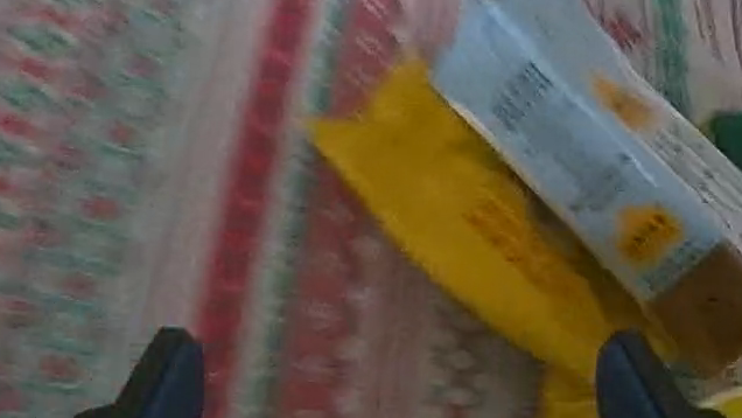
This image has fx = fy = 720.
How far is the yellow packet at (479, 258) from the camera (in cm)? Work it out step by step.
Actual span ≈ 3.6 cm
Endpoints: (442, 287), (543, 210)
Span in pixels = √((543 - 442)² + (287 - 210)²) = 127 px
Distance = focal length × actual span / span in pixels = 720 × 3.6 / 127 = 20.4 cm
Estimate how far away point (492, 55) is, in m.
0.204
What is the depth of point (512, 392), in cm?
20.1
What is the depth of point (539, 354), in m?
0.190
